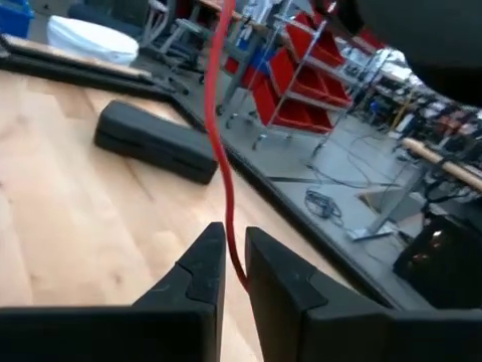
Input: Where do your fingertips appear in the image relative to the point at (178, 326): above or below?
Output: In the image, the fingertips are above the point at (178, 326).
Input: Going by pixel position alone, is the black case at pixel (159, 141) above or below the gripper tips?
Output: The black case at pixel (159, 141) appears above the gripper tips in the camera image.
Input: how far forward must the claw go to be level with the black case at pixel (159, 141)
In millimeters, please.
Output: Around 290 millimetres to go.
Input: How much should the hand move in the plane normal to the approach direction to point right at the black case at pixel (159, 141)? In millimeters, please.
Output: The alignment correction needed for the black case at pixel (159, 141) in the gripper's own frame is 67 millimetres left and 36 millimetres down.
